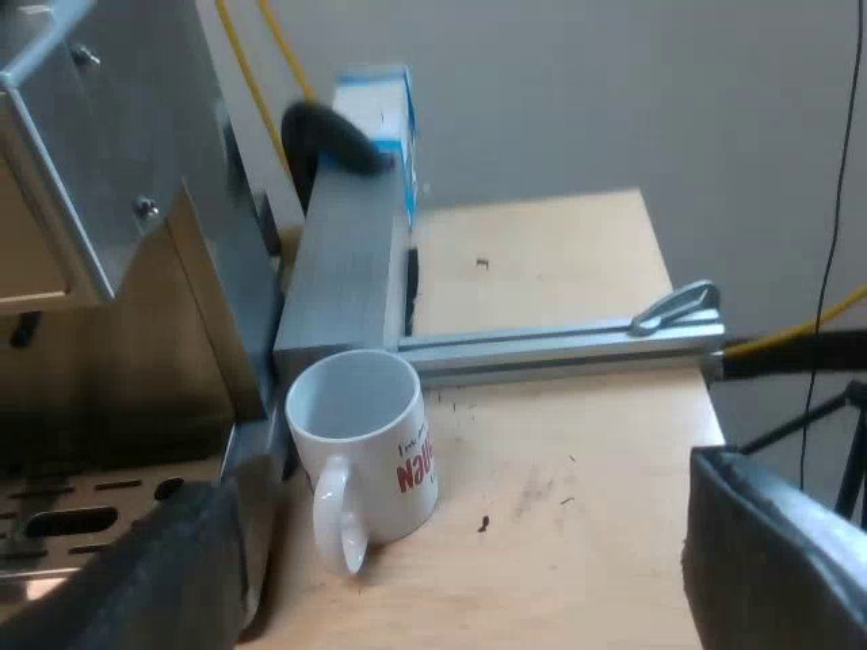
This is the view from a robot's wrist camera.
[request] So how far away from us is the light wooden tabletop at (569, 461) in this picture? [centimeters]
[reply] 55.5 centimeters
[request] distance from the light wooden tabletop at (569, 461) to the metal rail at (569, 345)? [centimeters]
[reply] 9.1 centimeters
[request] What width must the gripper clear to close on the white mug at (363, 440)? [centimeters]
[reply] 7.6 centimeters
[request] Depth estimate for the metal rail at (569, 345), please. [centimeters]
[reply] 60.3 centimeters
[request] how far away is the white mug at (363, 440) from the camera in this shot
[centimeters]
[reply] 46.0 centimeters
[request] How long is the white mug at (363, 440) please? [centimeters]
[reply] 12.0 centimeters
